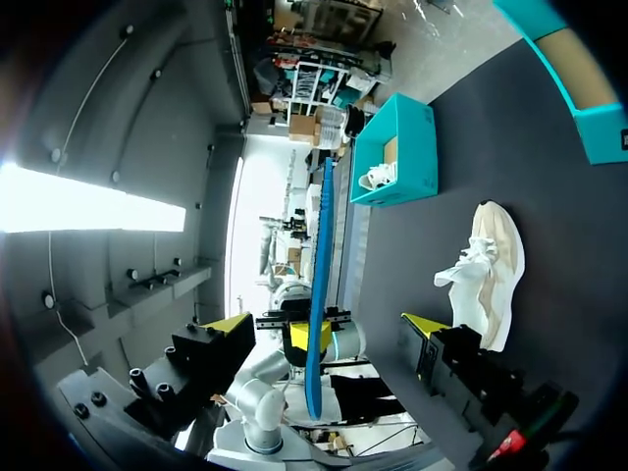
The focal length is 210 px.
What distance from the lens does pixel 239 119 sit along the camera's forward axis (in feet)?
13.395

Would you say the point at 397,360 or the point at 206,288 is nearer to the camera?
the point at 397,360

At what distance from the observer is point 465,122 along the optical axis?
369 mm

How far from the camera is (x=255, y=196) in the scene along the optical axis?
15.137ft

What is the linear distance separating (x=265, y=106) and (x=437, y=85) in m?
3.930

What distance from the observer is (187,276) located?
11.011 feet

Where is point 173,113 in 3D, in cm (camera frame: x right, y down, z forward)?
(-261.1, -217.0, 222.2)

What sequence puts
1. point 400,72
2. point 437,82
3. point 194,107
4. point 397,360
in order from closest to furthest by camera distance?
1. point 397,360
2. point 437,82
3. point 400,72
4. point 194,107

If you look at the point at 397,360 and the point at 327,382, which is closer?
the point at 397,360

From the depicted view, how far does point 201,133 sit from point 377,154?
4.456m

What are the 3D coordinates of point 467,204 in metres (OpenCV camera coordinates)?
(0.322, -0.086, 0.391)

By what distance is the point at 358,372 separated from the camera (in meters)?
2.467

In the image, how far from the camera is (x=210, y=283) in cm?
441.2

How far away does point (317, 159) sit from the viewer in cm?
346.4

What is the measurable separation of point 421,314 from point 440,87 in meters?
2.015

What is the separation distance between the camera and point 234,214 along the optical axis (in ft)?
15.002

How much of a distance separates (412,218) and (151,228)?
212.6 cm

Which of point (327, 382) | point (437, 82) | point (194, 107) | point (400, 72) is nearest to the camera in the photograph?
point (327, 382)

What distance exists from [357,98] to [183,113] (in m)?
3.241

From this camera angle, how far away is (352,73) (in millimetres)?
2352

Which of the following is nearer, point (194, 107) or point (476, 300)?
point (476, 300)

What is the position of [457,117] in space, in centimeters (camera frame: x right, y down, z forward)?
(34.6, -33.2, 39.3)

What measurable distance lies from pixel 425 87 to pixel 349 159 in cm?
134.2
